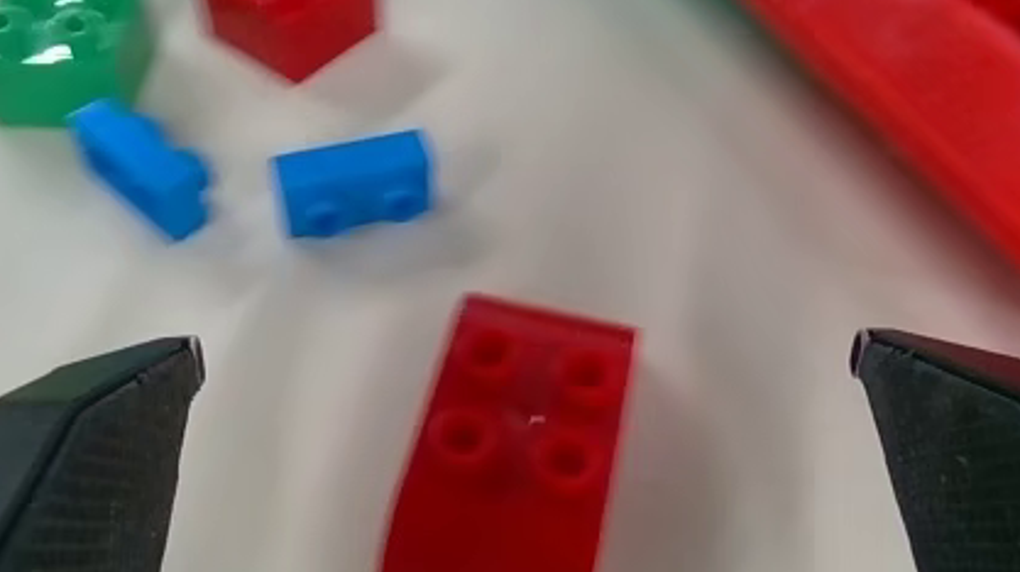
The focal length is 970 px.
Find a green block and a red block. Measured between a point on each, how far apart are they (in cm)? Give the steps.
Green block: at (57, 45), depth: about 20.5 cm
Red block: at (497, 514), depth: about 14.2 cm
Offset across the image: about 12.7 cm
Depth offset = 20.5 - 14.2 = 6.3 cm
Straight-line distance = sqrt(offset across the image^2 + depth offset^2) = sqrt(12.7^2 + 6.3^2) = 14.2 cm
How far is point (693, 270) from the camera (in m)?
0.195
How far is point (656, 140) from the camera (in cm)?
22.0
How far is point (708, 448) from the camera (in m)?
0.168
